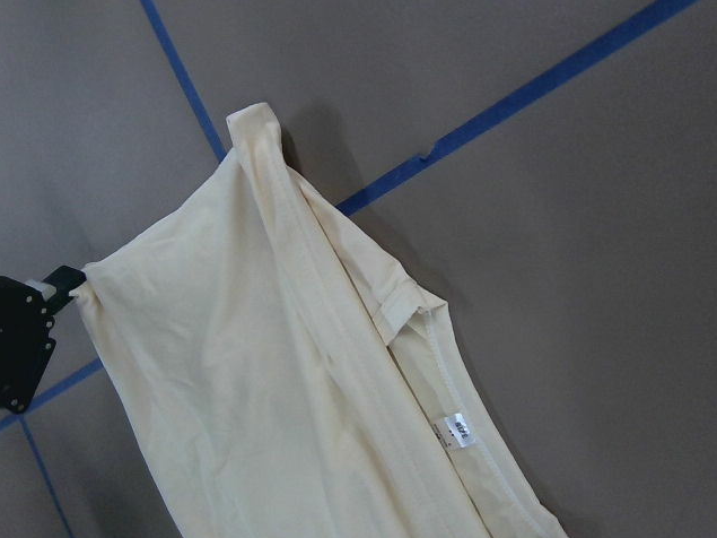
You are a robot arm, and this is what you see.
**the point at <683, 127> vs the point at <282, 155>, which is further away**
the point at <282, 155>

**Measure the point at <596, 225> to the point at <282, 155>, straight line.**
about 194 millimetres

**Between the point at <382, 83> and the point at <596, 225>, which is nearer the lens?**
the point at <596, 225>

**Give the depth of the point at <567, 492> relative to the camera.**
about 287 millimetres

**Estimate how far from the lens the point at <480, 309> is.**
about 295 millimetres

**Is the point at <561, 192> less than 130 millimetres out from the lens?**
no

